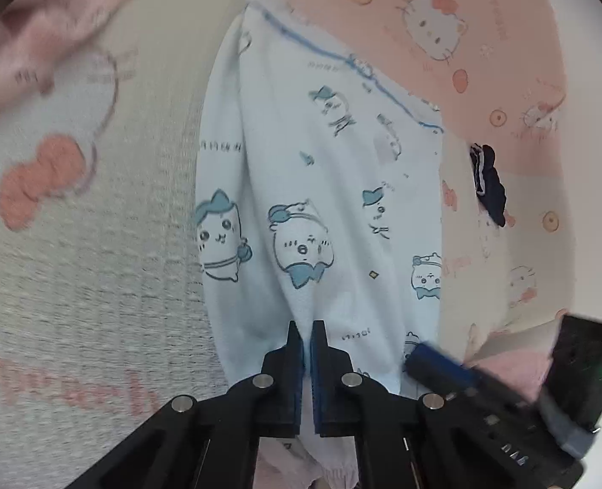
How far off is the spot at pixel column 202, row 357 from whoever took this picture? 11.1 cm
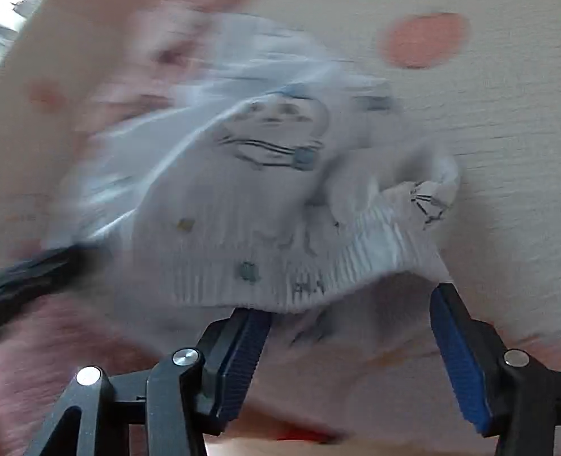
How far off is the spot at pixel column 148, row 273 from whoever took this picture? 9.6 cm
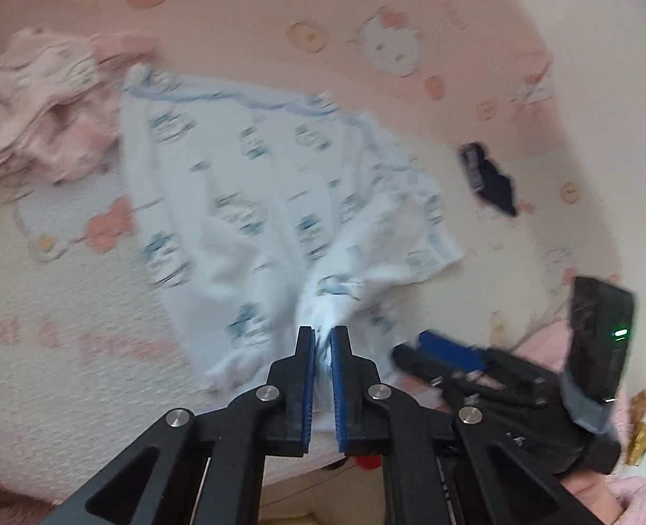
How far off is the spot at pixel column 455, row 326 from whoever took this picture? 32.2 cm
